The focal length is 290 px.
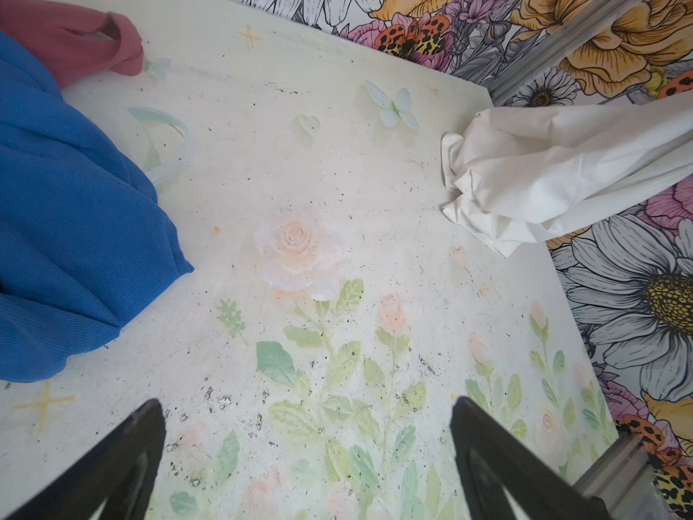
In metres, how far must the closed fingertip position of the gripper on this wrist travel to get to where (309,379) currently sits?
0.21

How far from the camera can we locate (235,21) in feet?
1.19

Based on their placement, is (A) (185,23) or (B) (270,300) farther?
(A) (185,23)

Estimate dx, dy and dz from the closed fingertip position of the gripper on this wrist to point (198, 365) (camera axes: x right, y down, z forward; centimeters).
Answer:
(-11.7, 3.7, 14.8)

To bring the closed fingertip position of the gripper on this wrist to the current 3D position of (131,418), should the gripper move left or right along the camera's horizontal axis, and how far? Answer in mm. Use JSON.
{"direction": "left", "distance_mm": 48}

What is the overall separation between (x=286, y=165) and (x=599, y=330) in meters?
0.71

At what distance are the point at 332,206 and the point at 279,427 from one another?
0.24 metres

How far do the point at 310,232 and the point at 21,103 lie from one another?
258 mm

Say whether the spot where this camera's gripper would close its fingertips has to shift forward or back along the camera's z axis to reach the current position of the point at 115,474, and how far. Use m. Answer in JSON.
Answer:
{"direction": "back", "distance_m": 0.029}

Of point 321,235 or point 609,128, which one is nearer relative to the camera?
point 321,235

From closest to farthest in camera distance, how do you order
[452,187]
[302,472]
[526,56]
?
[302,472]
[452,187]
[526,56]

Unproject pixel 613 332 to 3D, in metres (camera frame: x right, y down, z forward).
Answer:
(0.520, 0.132, 0.654)

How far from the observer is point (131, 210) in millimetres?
212

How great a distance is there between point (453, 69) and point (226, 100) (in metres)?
0.55

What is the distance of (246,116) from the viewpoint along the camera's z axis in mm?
335

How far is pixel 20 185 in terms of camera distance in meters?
0.17

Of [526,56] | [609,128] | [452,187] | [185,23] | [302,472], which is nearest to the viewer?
[302,472]

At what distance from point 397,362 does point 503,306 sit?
0.815 feet

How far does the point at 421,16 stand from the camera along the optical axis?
51.9 centimetres

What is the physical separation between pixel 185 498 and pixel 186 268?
0.551ft

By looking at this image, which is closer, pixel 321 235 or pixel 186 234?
pixel 186 234

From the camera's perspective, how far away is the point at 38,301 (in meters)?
0.17

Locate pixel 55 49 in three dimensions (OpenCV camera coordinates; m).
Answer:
(-0.255, -0.173, 0.219)

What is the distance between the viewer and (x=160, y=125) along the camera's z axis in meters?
0.28

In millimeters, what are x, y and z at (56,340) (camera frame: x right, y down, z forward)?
(-180, 47, 161)

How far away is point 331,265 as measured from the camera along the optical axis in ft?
1.14

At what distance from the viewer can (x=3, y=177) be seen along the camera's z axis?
0.16 metres
